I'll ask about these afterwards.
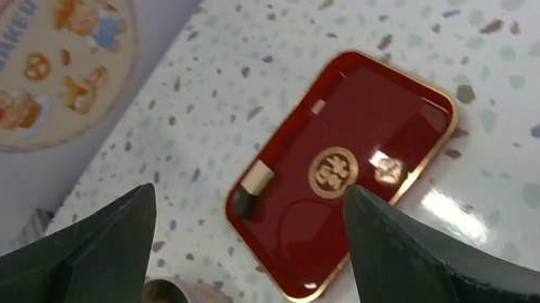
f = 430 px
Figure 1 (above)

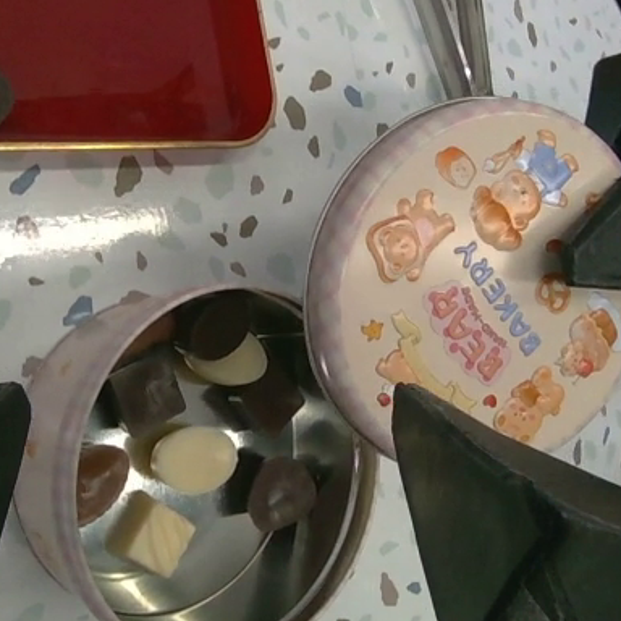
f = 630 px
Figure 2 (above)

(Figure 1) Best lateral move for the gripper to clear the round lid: right.
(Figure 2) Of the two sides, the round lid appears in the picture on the right.
